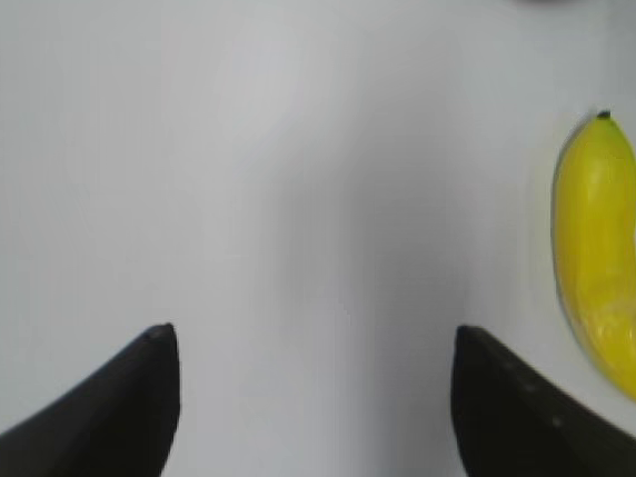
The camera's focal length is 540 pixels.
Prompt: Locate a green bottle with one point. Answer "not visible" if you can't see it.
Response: not visible

Prompt: How far off is point <454, 130> from whoever took this picture in cm?
Response: 28.0 cm

Prompt: Any banana in view?
Response: yep

